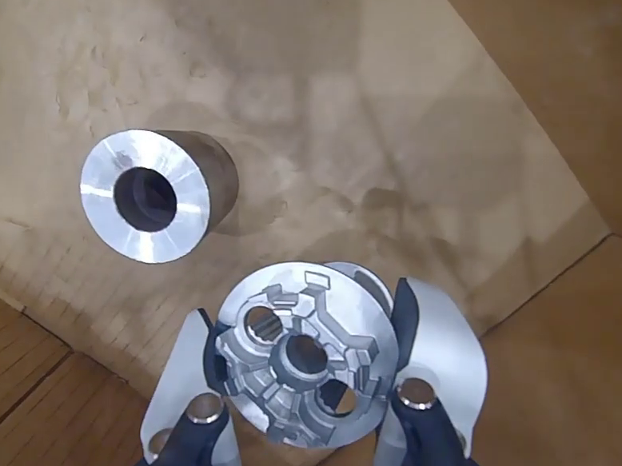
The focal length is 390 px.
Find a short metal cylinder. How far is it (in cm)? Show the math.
Position in the image: (152, 192)
Edges: (156, 262), (161, 131)
Span in pixels = sqrt((161 - 156)**2 + (262 - 131)**2) = 131 px
Physical span ~ 3.8 cm
Depth = focal length * physical span / span in pixels = 390 * 3.8 / 131 = 11.3 cm
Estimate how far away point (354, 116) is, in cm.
14.8
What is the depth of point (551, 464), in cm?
12.6
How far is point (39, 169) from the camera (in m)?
0.153
